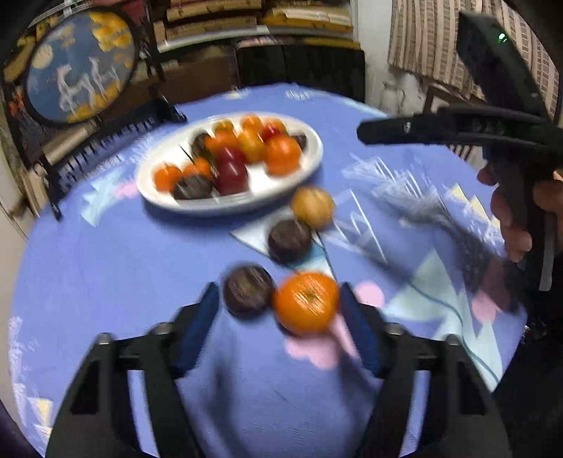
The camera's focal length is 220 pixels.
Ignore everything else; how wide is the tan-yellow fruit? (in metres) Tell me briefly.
The tan-yellow fruit is approximately 0.044 m in width.
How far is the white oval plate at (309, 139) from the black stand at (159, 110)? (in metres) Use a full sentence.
A straight line from the white oval plate to the black stand would be 0.443 m long.
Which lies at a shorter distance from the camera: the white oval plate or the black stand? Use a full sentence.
The white oval plate and the black stand differ in depth, and the closer of them is the white oval plate.
